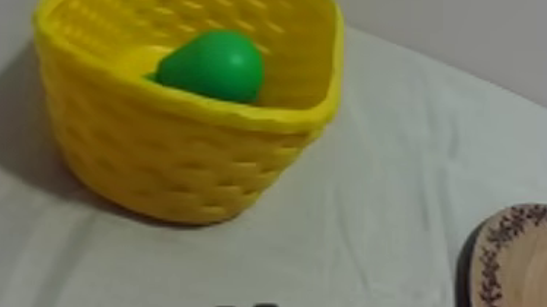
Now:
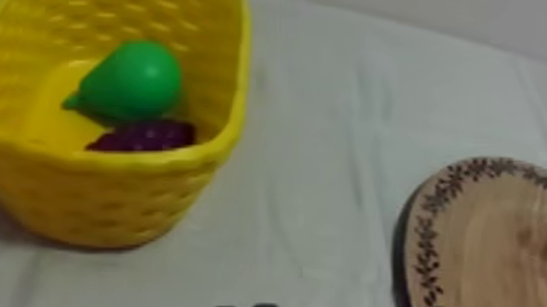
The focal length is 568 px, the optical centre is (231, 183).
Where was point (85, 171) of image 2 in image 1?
[175, 114]
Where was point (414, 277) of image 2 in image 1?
[478, 302]
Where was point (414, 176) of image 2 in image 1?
[478, 213]
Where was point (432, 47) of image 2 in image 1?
[497, 102]
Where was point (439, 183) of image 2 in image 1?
[503, 220]
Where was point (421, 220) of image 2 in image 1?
[486, 251]
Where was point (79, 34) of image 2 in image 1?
[162, 19]
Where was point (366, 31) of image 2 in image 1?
[436, 76]
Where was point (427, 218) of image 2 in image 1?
[492, 250]
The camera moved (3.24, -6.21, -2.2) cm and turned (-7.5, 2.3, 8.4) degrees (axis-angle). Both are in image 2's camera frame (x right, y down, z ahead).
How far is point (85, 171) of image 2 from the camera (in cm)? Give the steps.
Match in image 1: (175, 114)
Lens distortion: small
Corrected for the turn = (175, 114) rotated by (7.5, -2.3, -8.4) degrees = (135, 48)
Disparity in y = 48 − 171 = -123 px
Pixels from centre = 48 − 183 = -135 px
Depth = (focal length × move down − pixels from centre × move ahead) ÷ disparity = (568 × (-6.21) − (-135) × (-2.2)) ÷ (-123) = (-3527.28 − 297) ÷ (-123) = -3824.28 ÷ (-123) = 31.1 cm
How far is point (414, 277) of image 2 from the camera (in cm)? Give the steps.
Match in image 1: (478, 302)
Lens distortion: too large to triangulate
Estimated depth ≈ 42.1 cm
